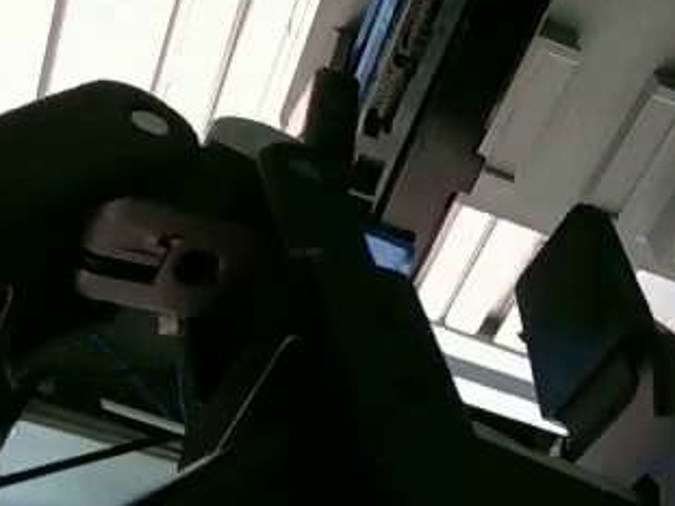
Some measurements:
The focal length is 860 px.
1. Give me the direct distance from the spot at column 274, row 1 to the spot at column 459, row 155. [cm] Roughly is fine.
Approx. 17 centimetres
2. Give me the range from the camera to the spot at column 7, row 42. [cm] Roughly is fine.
Approx. 32 centimetres
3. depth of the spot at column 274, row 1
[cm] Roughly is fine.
Approx. 30 centimetres
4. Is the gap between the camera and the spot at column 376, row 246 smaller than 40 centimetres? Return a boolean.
True
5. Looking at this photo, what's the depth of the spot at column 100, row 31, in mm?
Approx. 314 millimetres
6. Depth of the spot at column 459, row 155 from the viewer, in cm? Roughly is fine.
Approx. 16 centimetres
